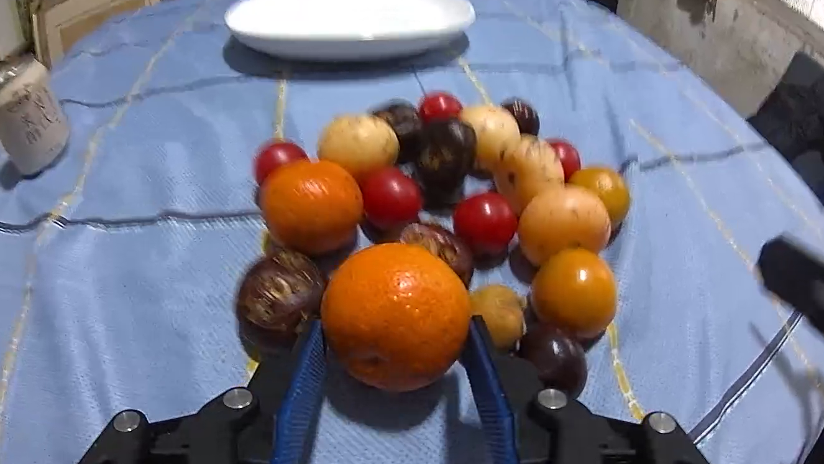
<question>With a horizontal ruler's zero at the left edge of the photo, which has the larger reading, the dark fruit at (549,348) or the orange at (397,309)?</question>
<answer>the dark fruit</answer>
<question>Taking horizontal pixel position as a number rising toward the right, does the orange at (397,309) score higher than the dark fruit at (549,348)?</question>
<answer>no</answer>
